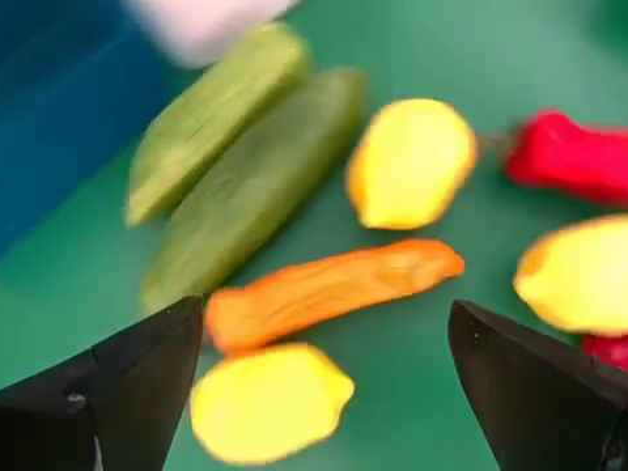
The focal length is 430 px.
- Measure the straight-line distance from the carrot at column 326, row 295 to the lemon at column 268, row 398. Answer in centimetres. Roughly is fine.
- Around 5 cm.
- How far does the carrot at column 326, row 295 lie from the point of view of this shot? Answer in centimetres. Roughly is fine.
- Around 18 cm.
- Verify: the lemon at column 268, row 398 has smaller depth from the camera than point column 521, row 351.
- No.
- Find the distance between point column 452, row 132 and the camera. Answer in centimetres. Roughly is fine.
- Around 18 cm.
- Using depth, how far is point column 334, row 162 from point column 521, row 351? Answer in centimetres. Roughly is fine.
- Around 15 cm.
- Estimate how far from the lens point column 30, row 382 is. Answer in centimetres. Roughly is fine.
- Around 6 cm.
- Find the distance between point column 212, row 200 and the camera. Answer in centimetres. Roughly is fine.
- Around 19 cm.
